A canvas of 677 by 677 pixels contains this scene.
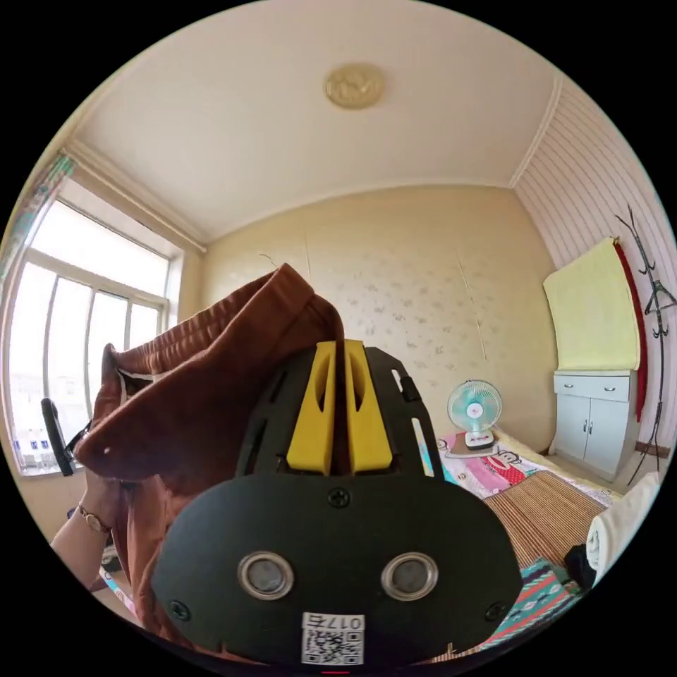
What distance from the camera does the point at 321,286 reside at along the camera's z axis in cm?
131.4
